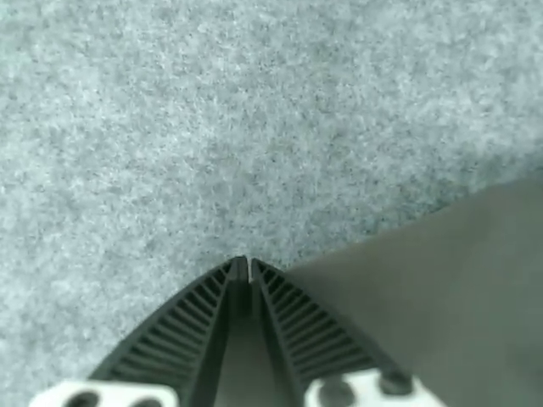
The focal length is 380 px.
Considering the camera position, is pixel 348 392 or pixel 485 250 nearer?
pixel 348 392

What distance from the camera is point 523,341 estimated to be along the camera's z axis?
142mm

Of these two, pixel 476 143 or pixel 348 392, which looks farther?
pixel 476 143

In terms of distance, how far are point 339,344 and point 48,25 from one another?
14.5cm

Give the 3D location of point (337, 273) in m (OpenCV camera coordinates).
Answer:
(0.024, 0.025, 0.137)

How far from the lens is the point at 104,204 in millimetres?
138

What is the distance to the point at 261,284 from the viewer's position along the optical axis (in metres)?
0.115

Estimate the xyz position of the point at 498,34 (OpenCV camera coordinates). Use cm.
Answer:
(9.2, -6.9, 15.4)

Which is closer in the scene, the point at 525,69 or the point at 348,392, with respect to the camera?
the point at 348,392

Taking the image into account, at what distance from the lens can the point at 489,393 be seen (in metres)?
0.140

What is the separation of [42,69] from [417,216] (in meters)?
0.148

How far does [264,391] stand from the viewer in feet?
0.419

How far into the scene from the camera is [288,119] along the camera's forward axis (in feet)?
0.476

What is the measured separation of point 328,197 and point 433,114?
0.173 ft

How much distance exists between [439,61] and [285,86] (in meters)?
0.062

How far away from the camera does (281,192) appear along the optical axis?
0.144m

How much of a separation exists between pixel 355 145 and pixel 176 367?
10.2 centimetres

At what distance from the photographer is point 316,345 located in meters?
0.089

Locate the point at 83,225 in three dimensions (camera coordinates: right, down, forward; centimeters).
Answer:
(-6.6, 0.7, 13.7)

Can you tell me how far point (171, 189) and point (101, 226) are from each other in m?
0.028

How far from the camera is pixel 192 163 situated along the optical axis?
0.141 meters
